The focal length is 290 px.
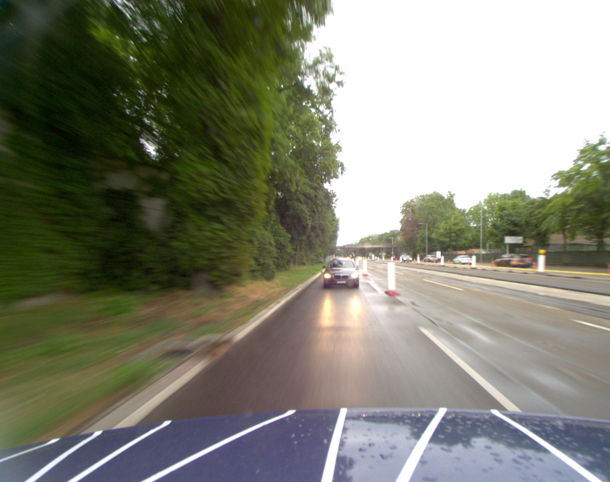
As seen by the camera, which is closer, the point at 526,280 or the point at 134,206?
the point at 134,206

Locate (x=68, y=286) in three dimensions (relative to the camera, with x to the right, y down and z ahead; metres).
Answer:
(-5.60, 1.14, 7.92)

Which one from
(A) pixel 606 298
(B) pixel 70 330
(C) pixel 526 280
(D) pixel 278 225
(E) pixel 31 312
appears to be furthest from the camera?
(D) pixel 278 225

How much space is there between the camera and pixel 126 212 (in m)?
10.1

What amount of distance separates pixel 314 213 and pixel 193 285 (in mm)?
23014

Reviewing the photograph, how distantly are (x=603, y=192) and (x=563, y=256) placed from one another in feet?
30.3

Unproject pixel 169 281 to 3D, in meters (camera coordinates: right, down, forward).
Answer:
(-4.15, 1.32, 9.91)

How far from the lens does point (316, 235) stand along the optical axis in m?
42.1

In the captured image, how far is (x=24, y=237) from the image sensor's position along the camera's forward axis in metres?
6.94

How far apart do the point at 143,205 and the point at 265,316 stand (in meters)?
6.12

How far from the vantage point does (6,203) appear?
22.3ft

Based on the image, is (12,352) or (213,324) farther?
(213,324)

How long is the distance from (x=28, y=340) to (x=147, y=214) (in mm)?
6292

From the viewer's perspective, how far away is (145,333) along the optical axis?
5.95 meters

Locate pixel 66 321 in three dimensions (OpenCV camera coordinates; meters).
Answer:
(-4.35, 1.53, 6.05)

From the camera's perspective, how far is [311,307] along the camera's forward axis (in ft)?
31.2

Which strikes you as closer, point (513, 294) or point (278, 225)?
point (513, 294)

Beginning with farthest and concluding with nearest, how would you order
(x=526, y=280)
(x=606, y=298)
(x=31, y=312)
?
(x=526, y=280), (x=606, y=298), (x=31, y=312)

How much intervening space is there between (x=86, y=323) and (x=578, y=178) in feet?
117

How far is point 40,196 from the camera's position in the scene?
740 cm

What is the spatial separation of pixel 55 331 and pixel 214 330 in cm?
253

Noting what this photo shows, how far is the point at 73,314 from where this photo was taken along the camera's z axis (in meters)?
6.50

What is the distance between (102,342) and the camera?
550 centimetres
